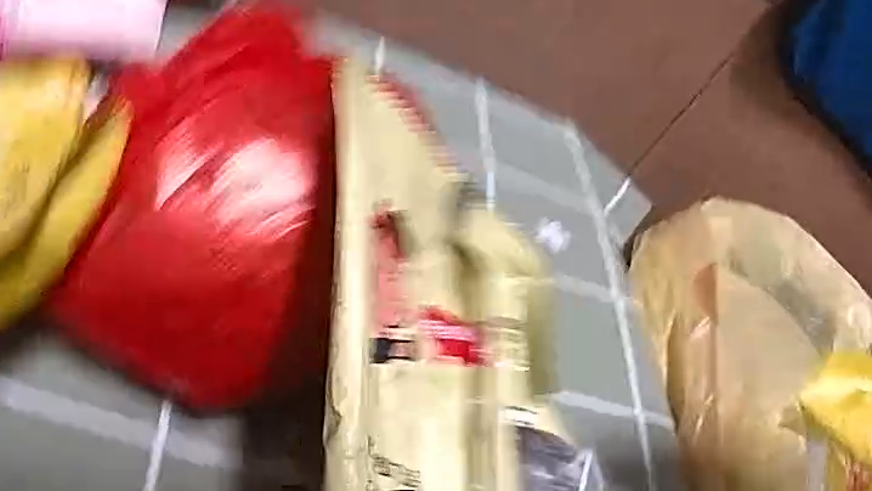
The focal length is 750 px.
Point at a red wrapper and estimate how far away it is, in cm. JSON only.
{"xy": [207, 248], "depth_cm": 13.5}
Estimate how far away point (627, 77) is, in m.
0.315
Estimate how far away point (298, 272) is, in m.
0.143
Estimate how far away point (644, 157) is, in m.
0.347
